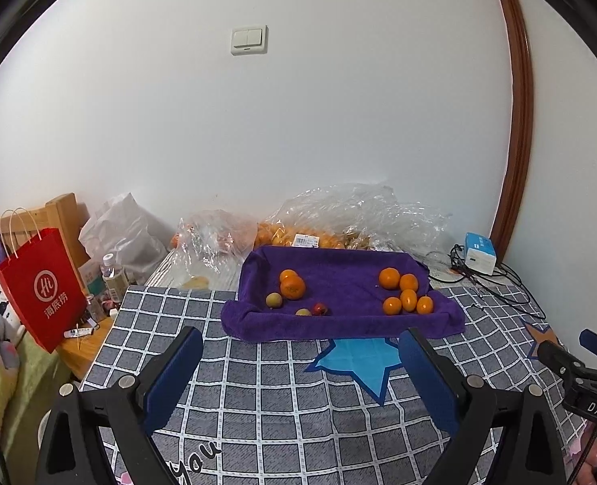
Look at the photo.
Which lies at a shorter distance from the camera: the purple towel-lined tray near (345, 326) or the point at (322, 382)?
point at (322, 382)

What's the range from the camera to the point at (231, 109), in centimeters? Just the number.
53.1

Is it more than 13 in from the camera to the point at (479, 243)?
yes

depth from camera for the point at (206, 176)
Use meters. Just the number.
0.604

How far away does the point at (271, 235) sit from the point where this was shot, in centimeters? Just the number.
57.9

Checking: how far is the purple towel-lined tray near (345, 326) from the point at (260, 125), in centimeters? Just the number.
48.6

